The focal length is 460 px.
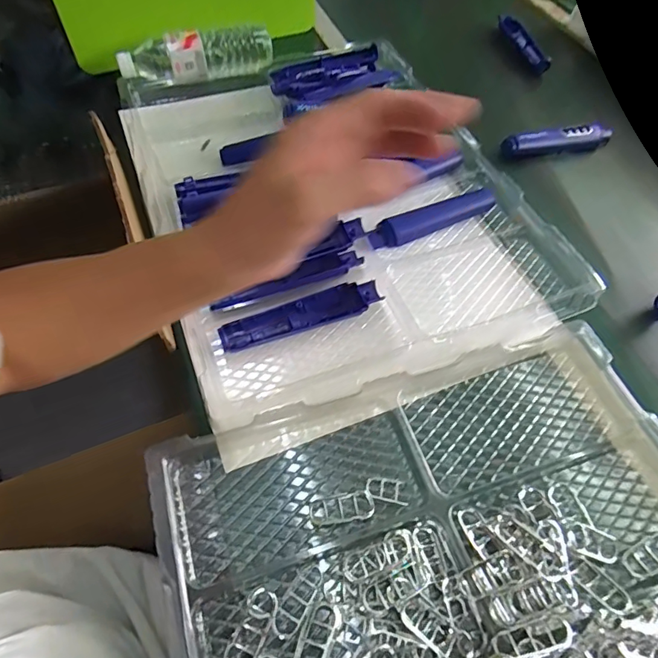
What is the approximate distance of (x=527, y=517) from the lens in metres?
0.377

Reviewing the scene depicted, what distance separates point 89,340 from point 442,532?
0.312 meters

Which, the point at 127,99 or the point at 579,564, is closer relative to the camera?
the point at 579,564

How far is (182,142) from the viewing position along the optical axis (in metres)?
0.638

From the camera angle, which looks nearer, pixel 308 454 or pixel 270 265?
pixel 270 265

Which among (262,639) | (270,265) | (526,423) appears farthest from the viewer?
(526,423)

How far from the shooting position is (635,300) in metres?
0.547

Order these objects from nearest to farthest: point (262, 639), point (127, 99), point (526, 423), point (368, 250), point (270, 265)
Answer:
point (270, 265), point (262, 639), point (526, 423), point (368, 250), point (127, 99)

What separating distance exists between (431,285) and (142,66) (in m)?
0.539

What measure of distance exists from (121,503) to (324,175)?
0.549 m

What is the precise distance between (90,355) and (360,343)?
9.61 inches

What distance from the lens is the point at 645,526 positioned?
0.387 m

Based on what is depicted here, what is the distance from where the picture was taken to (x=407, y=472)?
0.399 m

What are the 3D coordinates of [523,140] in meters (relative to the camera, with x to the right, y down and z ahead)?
(0.267, -0.258, 0.636)

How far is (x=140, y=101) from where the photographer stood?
66.2cm

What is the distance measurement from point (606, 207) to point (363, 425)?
1.628 feet

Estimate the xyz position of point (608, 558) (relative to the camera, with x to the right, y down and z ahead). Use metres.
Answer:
(0.221, 0.182, 0.367)

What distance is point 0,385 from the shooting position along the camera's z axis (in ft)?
1.244

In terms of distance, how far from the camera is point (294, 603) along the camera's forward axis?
344mm

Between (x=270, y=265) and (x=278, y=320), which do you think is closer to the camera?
(x=270, y=265)

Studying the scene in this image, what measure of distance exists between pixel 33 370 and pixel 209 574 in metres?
0.212

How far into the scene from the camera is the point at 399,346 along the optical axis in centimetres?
45.9

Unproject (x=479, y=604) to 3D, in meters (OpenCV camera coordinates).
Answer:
(0.108, 0.199, 0.334)
